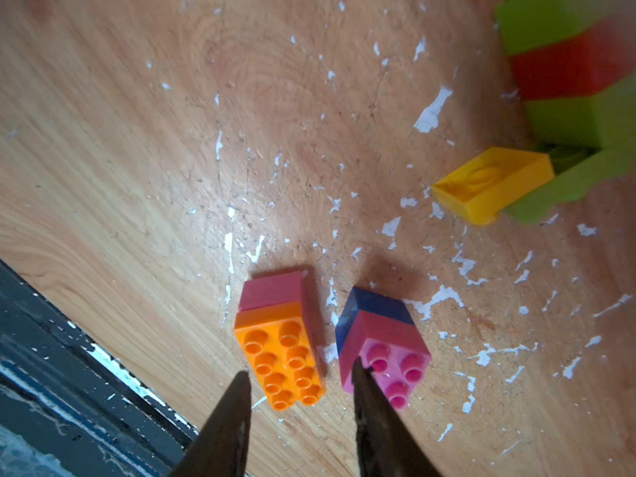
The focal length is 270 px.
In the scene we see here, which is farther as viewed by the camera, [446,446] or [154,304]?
[446,446]

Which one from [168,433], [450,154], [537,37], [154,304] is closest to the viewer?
[537,37]

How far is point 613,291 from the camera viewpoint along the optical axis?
159 millimetres

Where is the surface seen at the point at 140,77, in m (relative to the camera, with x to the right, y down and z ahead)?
(-0.079, -0.066, 0.112)

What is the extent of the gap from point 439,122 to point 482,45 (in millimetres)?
31

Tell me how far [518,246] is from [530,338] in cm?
6.1

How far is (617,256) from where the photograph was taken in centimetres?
15.1

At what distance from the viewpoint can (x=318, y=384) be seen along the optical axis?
134mm

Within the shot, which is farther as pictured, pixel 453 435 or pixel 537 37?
pixel 453 435

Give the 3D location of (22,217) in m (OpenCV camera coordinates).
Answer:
(-0.158, -0.010, 0.133)

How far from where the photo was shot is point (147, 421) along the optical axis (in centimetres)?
19.1

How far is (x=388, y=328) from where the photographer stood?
0.128 meters

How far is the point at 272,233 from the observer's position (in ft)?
0.459

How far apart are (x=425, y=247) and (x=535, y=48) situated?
86mm

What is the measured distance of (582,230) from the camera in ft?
0.476

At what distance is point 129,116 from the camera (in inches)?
4.64

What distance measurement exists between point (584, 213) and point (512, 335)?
73mm
